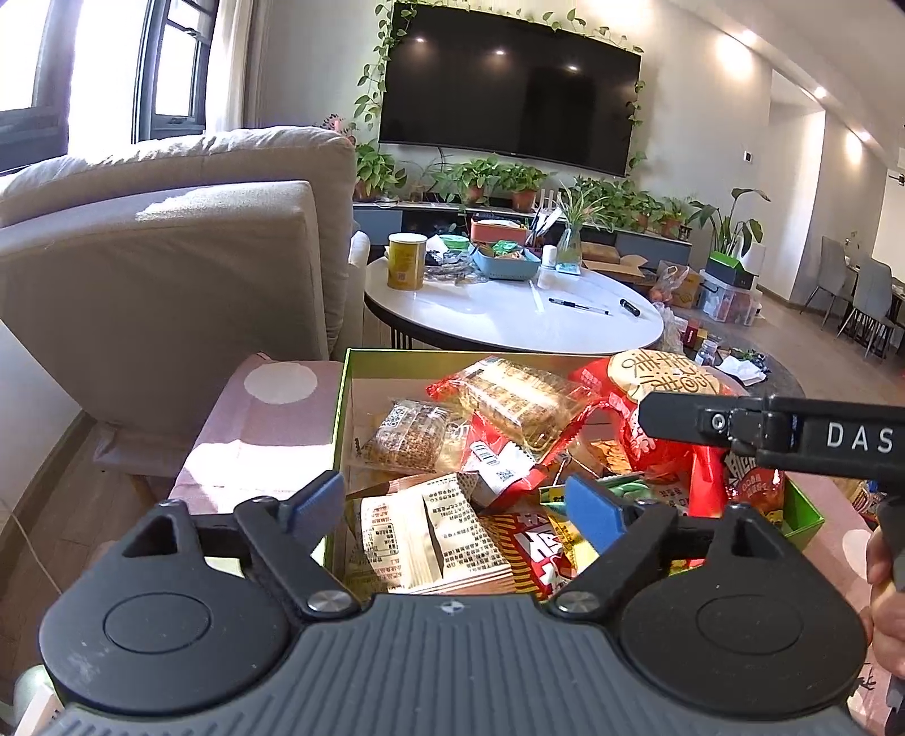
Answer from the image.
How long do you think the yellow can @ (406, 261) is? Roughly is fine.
5 in
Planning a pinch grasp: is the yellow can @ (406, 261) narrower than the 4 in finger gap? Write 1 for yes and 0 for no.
1
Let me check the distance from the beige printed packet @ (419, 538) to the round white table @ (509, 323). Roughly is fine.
26 in
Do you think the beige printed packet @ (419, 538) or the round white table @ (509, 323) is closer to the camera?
The beige printed packet
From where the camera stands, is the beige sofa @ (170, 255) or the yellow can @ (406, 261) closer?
The beige sofa
